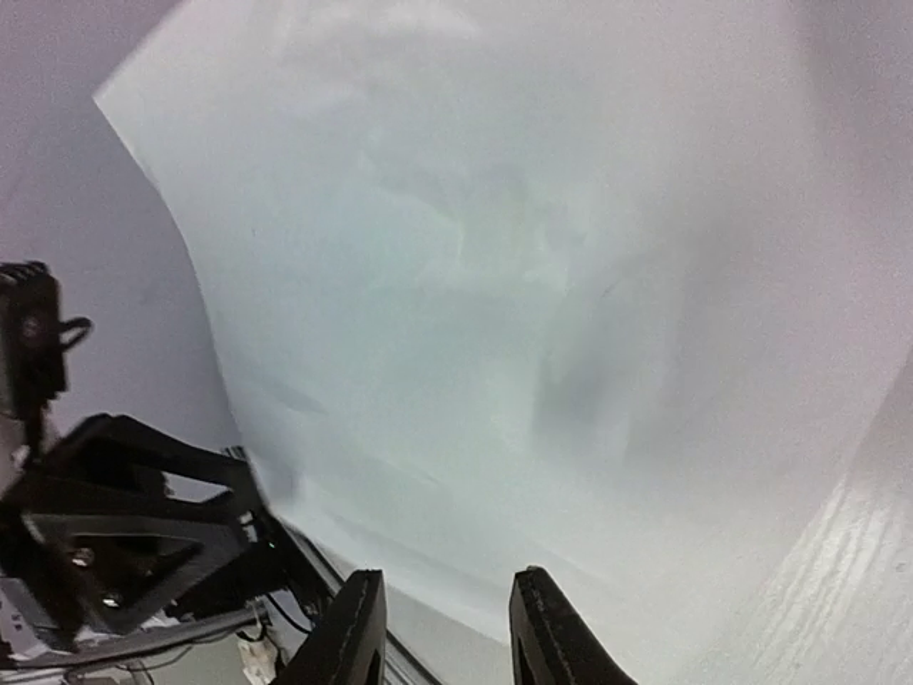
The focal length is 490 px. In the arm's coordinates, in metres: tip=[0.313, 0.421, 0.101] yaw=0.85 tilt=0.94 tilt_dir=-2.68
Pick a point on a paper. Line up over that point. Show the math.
Paper: pixel (552, 270)
Where the gripper would land: (677, 463)
Offset right in the image: about -0.053 m
Offset up in the image: about 0.064 m
Image right, in the arm's axes = (cos(yaw), sin(yaw)) = (cos(0.85), sin(0.85)) = (0.660, 0.751)
Image up, in the arm's axes = (-sin(yaw), cos(yaw)) = (-0.751, 0.660)
Move = offset right * image right + offset up * image up = -0.053 * (0.660, 0.751) + 0.064 * (-0.751, 0.660) = (-0.083, 0.002) m
Target = tip + move = (0.313, 0.421) + (-0.083, 0.002) = (0.230, 0.423) m
Length of the move = sqrt((-0.083)^2 + 0.002^2) = 0.083 m
Lined up before moving (within 0.02 m)? 0.083 >= 0.02, so no
